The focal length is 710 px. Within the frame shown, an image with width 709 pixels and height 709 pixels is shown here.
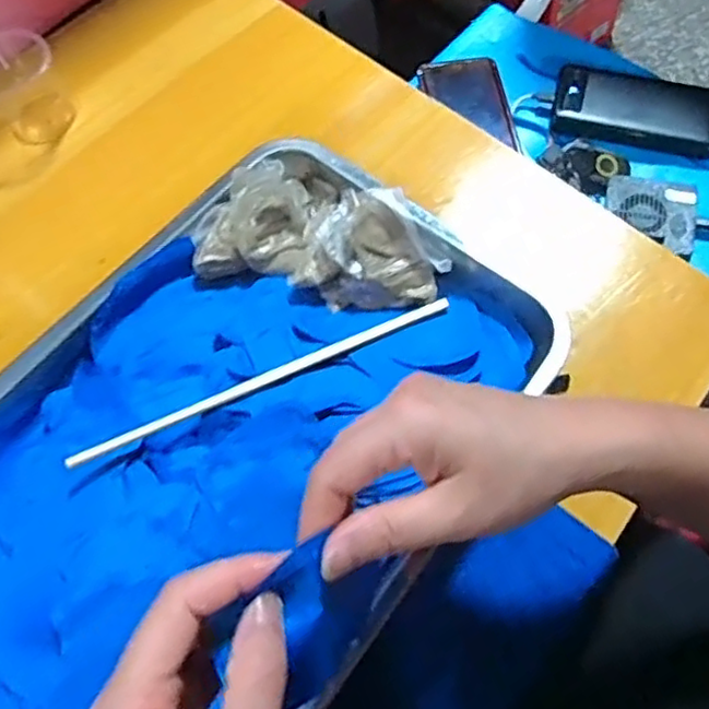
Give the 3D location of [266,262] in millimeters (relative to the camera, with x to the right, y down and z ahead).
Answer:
(-59, -66, 504)

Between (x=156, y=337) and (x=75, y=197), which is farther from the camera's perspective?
(x=75, y=197)

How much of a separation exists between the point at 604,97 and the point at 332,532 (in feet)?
1.682

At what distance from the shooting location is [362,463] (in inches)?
11.62

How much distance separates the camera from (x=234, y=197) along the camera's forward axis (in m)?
0.492

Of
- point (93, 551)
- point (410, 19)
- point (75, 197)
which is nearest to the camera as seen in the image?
point (93, 551)

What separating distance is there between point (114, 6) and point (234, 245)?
1.090ft

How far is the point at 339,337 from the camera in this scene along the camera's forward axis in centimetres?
47.3

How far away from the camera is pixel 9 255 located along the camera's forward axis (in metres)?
0.568

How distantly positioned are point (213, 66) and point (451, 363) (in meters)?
0.357

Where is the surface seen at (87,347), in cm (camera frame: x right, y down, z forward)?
(-16.4, -1.1, 50.0)

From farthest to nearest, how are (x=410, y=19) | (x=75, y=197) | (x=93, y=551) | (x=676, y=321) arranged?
(x=410, y=19) → (x=75, y=197) → (x=676, y=321) → (x=93, y=551)

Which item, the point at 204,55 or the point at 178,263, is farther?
the point at 204,55

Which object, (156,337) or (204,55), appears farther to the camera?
(204,55)

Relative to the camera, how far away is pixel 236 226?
49.2cm

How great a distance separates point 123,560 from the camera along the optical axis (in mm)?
425

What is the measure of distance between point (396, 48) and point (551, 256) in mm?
1096

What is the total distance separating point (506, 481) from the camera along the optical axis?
290mm

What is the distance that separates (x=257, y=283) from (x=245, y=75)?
22.3 cm

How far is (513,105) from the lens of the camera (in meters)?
0.659

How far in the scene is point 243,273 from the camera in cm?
50.3

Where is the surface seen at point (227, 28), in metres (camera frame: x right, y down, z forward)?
(-0.117, -0.296, 0.627)

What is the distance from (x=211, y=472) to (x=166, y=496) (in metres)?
0.024
